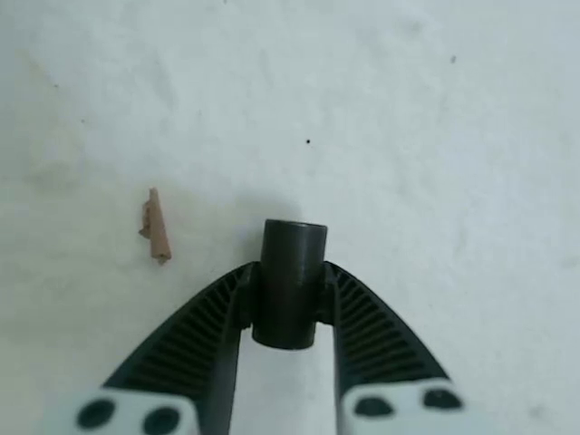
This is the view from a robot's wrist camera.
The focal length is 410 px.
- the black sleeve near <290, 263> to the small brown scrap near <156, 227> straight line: 0.042 m
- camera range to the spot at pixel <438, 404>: 0.075 m
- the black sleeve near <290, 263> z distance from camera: 0.114 m
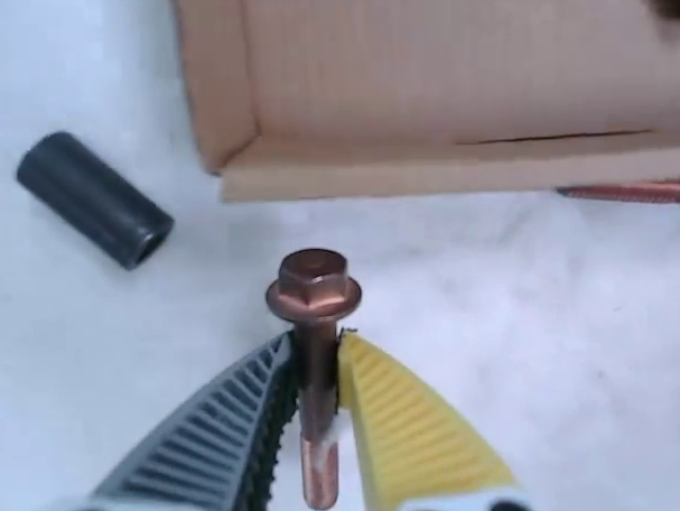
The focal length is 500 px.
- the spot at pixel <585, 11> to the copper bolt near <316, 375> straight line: 0.119 m
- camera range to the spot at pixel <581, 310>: 0.155 m
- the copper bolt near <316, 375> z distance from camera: 0.120 m
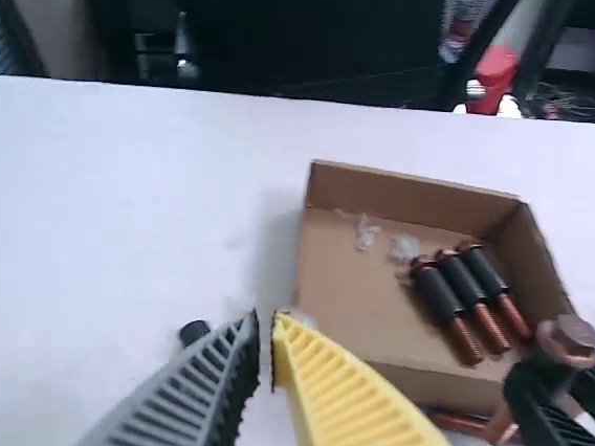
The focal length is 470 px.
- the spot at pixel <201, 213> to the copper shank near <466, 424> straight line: 0.226 m
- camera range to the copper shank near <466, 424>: 0.245 m
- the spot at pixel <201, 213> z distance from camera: 0.359 m
